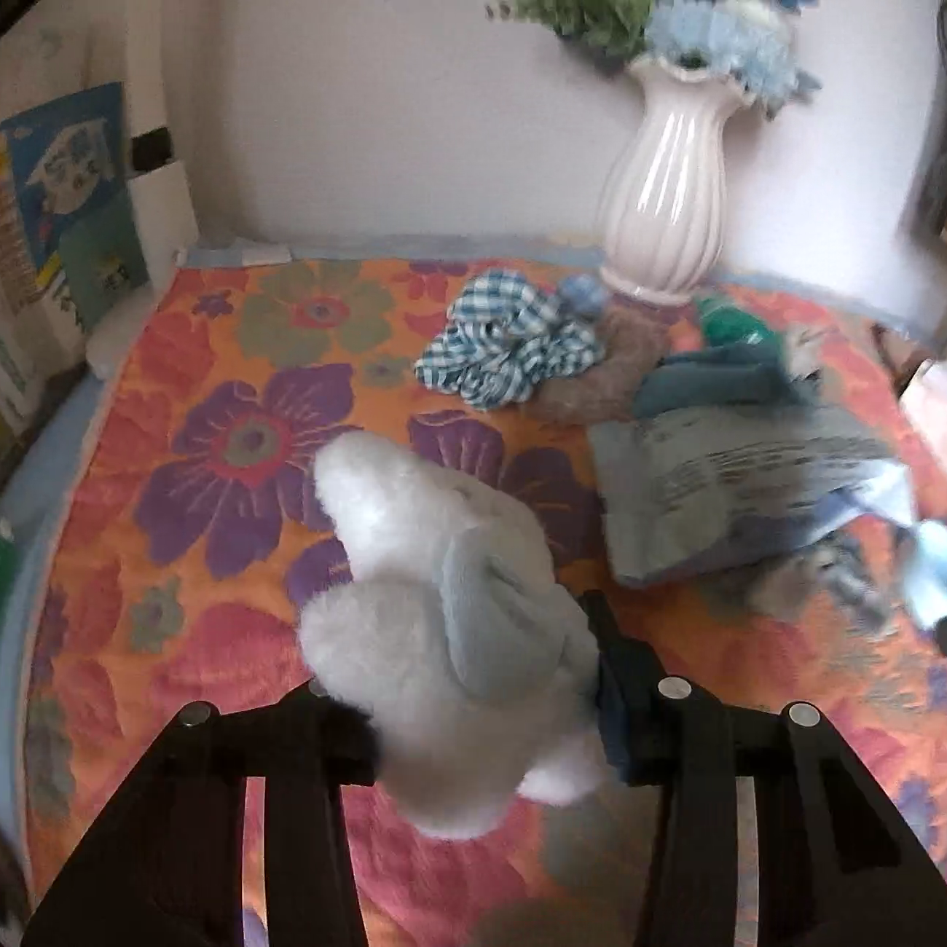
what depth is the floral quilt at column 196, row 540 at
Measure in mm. 136
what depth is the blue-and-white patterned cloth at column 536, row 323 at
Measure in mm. 128
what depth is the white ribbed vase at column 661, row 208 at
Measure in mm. 217
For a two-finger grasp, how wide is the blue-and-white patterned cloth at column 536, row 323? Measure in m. 0.057
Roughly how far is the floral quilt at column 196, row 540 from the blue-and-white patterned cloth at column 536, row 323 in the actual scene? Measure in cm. 14.0
